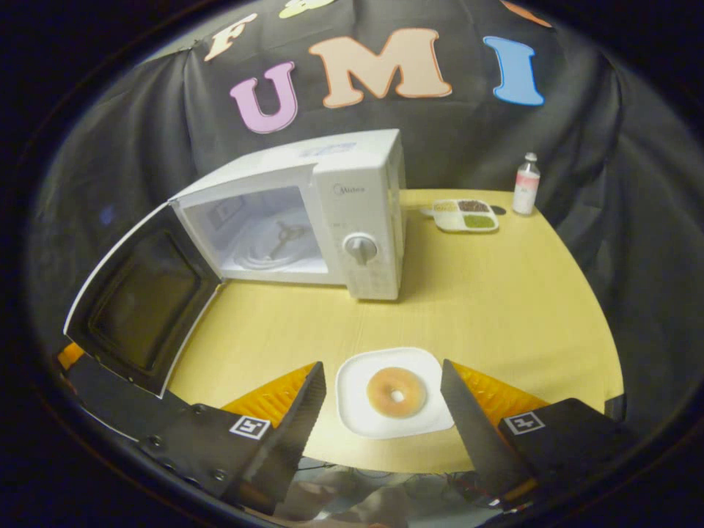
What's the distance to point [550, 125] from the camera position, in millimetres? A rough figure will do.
About 361 mm.
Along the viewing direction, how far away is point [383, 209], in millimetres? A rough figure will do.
About 251 mm.
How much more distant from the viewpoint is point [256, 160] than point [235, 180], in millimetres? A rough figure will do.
About 85 mm.
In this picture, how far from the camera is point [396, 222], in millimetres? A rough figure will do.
About 298 mm.
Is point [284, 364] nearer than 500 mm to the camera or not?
Yep.
